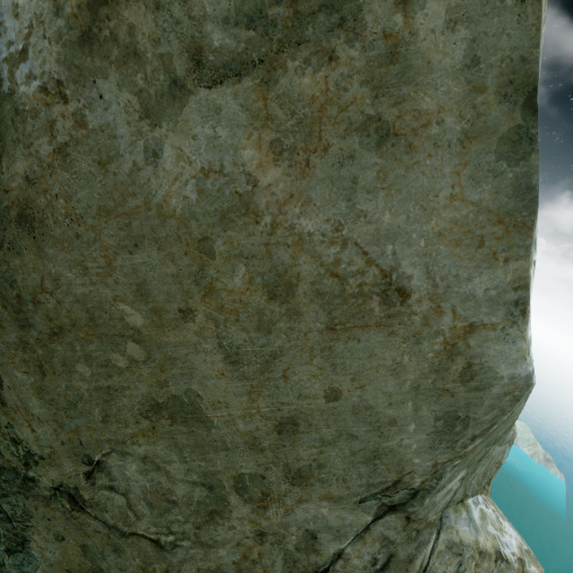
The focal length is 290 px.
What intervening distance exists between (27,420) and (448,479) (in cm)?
209

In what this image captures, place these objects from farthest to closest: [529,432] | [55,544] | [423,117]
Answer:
[529,432] > [55,544] > [423,117]

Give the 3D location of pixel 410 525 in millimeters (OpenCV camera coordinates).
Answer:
(636, 1223, 1469)

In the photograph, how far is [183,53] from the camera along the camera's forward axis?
97 centimetres

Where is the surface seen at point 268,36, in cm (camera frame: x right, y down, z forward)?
(-6, -83, 95)

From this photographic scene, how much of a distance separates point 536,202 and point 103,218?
159cm

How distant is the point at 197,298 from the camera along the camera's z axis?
3.84ft

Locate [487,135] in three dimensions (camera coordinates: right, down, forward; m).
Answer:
(0.67, -0.51, 0.96)

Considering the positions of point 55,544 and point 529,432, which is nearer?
point 55,544

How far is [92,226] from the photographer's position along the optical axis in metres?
1.14

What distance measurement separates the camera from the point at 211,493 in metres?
1.42

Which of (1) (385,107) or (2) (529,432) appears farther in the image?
(2) (529,432)

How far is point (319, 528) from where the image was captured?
4.63 ft

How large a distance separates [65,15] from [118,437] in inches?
67.3

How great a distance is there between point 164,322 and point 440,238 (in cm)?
114

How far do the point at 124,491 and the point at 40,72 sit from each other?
188 cm

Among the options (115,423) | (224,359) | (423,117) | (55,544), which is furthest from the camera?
(55,544)

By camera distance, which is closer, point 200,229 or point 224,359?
point 200,229

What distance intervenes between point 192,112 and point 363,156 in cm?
62

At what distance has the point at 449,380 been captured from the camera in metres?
1.17

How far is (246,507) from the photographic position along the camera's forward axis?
141 centimetres

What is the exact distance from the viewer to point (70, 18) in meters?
0.96

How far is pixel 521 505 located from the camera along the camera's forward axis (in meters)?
48.7
